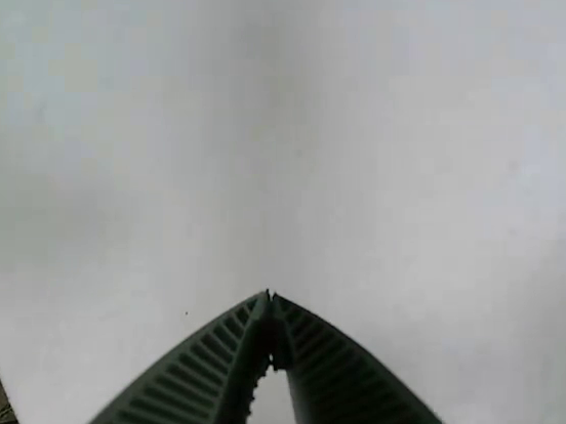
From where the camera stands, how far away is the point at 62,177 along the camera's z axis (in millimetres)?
263

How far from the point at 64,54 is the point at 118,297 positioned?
5.58 inches

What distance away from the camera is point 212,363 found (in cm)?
9.8

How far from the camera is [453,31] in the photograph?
0.813 ft

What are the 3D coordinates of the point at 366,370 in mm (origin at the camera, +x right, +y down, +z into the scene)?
(17, 32, 95)

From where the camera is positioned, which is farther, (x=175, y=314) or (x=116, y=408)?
(x=175, y=314)

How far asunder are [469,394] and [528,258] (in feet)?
0.251

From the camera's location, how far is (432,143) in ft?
0.805

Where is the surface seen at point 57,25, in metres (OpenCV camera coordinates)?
(-0.130, -0.108, 0.270)

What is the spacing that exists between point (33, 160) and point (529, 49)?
278 mm

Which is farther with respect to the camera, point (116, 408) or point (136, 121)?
point (136, 121)

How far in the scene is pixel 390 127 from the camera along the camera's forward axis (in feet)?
0.816

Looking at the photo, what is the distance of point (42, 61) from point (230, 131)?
4.59 inches

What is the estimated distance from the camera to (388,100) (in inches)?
9.83

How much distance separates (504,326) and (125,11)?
0.270m

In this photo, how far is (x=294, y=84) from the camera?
25.6 centimetres

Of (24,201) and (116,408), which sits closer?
(116,408)

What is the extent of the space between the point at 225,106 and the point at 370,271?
12.1 cm

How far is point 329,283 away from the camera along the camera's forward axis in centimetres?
24.7

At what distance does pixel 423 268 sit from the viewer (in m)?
0.242

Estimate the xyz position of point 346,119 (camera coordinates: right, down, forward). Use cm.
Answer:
(3.4, -5.1, 25.1)
